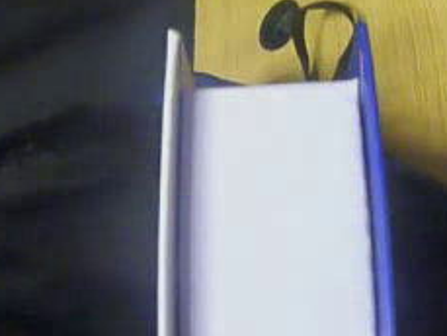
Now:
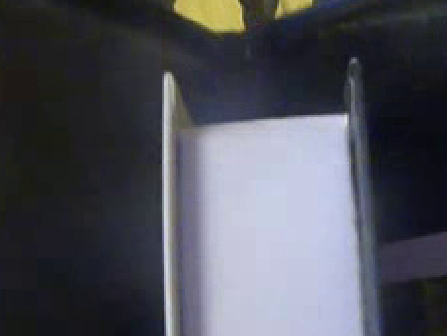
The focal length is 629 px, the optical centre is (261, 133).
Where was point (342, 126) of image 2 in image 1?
moved
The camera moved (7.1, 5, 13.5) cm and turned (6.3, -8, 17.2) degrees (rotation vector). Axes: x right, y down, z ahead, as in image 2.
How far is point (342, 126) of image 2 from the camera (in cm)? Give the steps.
Same point in image 1: it moved, so can't triangulate
Depth ≈ 12.8 cm
